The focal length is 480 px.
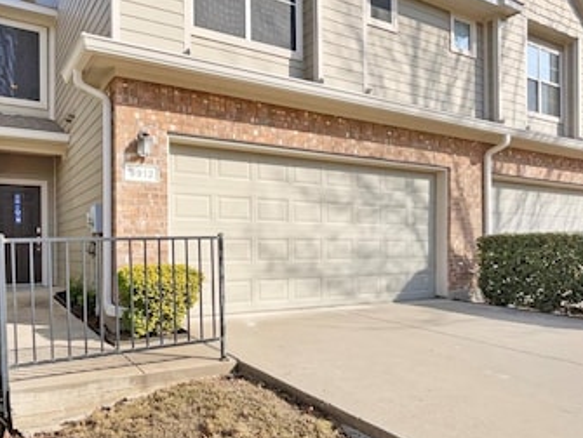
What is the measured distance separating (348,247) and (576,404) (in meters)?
4.14

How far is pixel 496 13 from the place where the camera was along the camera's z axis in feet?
32.8

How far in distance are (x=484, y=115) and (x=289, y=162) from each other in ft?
16.6

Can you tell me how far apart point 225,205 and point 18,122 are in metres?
4.39

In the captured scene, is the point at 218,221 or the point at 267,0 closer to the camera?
the point at 218,221

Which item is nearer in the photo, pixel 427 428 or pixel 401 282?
pixel 427 428

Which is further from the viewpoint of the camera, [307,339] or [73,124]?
[73,124]

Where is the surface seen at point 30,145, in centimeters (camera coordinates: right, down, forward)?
(-448, -126, 765)

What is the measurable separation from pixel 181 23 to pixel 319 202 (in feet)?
10.1

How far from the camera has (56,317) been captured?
589 cm

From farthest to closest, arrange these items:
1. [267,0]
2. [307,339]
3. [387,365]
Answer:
[267,0]
[307,339]
[387,365]

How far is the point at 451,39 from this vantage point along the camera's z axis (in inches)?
382

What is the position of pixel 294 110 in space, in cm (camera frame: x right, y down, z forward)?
(-1, -148, 672)

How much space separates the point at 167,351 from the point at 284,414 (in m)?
1.45

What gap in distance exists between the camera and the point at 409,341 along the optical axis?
522 cm

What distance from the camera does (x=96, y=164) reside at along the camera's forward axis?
595 centimetres

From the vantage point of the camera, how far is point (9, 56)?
8.24 m

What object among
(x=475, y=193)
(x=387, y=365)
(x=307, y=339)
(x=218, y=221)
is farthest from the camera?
(x=475, y=193)

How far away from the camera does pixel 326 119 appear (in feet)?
23.2

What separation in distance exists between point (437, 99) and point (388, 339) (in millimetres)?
5521

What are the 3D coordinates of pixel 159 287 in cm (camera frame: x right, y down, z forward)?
(-129, 66, 445)

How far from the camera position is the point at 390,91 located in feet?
27.9

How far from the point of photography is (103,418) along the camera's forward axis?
3.22m
